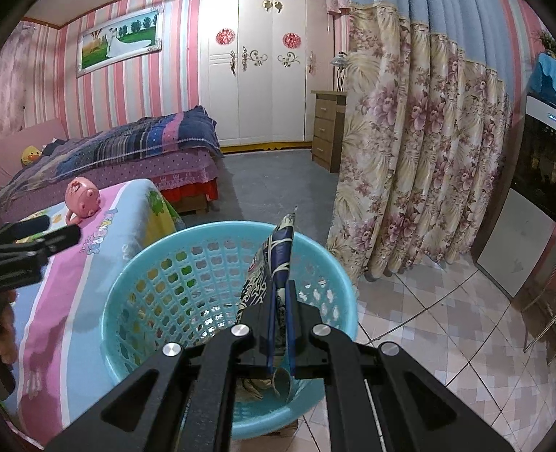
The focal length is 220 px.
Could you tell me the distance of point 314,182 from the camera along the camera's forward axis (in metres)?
1.741

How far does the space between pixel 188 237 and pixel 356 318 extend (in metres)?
0.221

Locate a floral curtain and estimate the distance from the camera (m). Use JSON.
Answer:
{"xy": [415, 153], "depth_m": 0.532}

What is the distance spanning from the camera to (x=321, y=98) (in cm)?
178.9

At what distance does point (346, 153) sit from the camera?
1.921 ft

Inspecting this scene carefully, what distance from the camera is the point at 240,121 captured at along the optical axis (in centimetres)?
228.3

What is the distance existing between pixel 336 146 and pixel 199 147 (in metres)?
1.242

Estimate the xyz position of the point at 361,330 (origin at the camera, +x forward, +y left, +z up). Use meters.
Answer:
(0.664, -0.287, -0.358)

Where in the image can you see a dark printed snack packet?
[276,255]

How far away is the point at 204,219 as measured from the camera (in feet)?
4.123

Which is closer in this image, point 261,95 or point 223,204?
point 223,204

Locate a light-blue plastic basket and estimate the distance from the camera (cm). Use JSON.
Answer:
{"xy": [151, 250], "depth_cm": 24.2}

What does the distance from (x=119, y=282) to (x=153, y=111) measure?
3065mm

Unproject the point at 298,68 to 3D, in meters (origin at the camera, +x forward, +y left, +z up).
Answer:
(2.109, -0.236, 1.838)

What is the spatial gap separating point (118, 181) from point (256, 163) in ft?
4.560

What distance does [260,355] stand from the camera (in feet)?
0.215

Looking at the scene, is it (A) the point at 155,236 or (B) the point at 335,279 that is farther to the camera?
(A) the point at 155,236

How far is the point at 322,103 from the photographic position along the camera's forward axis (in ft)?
5.879

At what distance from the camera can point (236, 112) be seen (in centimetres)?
220.9

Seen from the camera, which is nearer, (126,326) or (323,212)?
(126,326)
